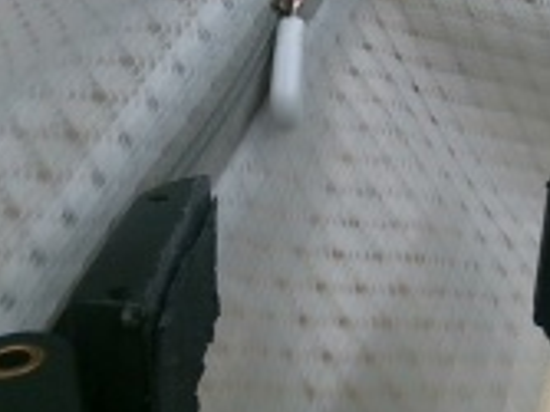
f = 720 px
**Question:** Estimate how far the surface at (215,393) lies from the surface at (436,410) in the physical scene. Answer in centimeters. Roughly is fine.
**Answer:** approx 5 centimeters

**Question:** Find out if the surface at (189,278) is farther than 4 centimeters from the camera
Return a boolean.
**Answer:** True

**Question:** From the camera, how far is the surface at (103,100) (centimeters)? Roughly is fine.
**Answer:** It's 12 centimeters away.

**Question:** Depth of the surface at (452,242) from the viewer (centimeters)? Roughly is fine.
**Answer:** Somewhere near 15 centimeters.

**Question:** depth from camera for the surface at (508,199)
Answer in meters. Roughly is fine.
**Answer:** About 0.16 meters.

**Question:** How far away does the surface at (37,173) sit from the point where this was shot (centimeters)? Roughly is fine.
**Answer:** Around 12 centimeters.

